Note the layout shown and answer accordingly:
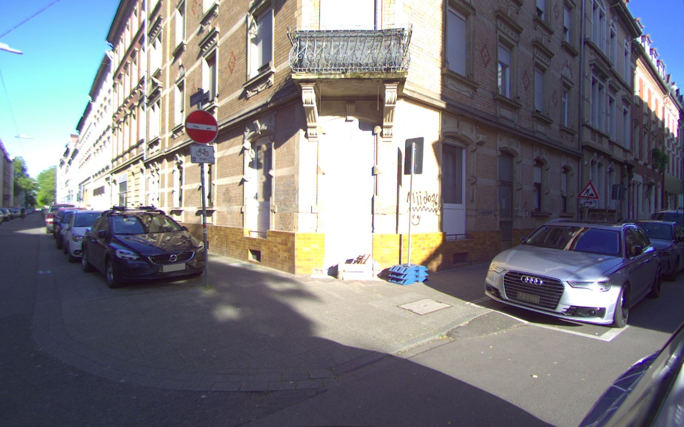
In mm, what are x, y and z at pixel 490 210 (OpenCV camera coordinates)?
(4571, 15, 10540)

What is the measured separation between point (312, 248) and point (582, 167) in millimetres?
13959

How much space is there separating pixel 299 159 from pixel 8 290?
6096mm

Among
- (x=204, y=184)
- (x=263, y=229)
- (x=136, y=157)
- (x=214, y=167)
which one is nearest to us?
(x=263, y=229)

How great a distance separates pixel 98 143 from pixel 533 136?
40819 millimetres

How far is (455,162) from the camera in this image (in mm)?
10317

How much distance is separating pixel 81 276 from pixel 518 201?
1257 cm

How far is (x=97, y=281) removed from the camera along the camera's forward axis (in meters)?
7.42

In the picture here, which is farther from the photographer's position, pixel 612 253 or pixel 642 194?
pixel 642 194

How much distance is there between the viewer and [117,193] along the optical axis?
1086 inches

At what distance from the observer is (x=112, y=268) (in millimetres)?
6815

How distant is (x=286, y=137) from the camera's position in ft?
27.9

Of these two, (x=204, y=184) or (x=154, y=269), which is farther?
(x=204, y=184)

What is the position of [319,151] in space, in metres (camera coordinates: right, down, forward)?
(-0.42, -1.26, 8.02)

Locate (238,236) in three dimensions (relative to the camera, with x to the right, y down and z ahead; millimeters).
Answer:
(-2900, 753, 10363)

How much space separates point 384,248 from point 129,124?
922 inches

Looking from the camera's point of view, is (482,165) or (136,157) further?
(136,157)

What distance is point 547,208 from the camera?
44.0 ft

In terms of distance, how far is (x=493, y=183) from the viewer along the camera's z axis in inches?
419

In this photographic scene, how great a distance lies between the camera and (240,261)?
32.0 ft

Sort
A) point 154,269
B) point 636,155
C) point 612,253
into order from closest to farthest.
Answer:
point 612,253 < point 154,269 < point 636,155

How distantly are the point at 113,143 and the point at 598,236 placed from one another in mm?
33191

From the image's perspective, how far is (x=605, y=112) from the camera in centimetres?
1787
